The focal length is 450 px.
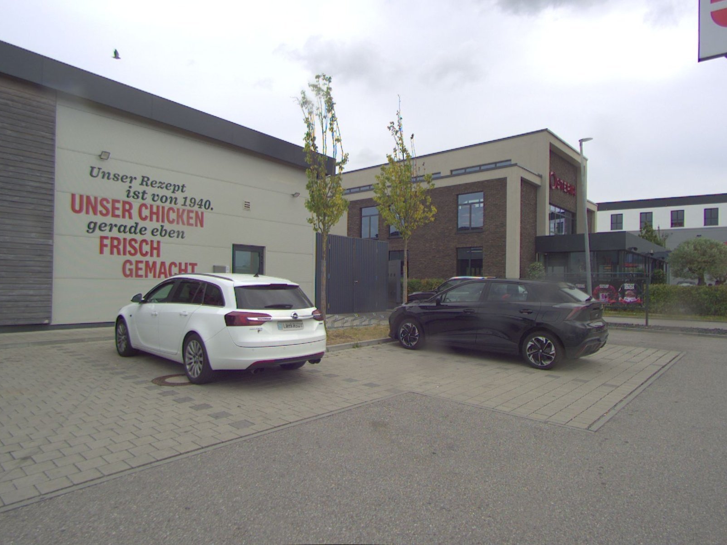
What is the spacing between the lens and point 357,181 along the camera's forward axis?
34618 millimetres

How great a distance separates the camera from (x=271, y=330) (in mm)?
5767

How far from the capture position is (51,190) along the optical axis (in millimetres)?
10274

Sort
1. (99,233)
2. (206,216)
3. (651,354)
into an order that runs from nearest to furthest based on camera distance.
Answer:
(651,354)
(99,233)
(206,216)

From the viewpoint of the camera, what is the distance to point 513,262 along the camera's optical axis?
23.3 metres

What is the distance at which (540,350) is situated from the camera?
25.2 ft

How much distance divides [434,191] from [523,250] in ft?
19.1

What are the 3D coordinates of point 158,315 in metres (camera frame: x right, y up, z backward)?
(-3.14, -0.63, -6.69)

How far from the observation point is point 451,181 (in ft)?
83.7

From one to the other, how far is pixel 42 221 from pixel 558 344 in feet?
37.0

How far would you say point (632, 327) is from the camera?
1376 centimetres

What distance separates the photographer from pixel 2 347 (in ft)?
26.0

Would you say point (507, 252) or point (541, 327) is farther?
point (507, 252)

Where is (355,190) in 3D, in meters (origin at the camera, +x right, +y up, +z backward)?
(-0.57, 5.35, -30.17)

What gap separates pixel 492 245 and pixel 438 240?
10.8 ft

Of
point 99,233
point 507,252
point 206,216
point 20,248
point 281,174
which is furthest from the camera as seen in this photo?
point 507,252

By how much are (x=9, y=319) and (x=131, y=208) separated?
12.4 feet

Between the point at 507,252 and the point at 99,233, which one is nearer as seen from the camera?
the point at 99,233

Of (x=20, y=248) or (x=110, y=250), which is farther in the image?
(x=110, y=250)

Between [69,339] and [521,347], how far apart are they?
880 centimetres

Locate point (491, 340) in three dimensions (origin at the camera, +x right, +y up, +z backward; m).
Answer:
(2.33, -1.20, -8.29)

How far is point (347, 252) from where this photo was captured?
18361 mm

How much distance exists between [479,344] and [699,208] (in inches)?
3236
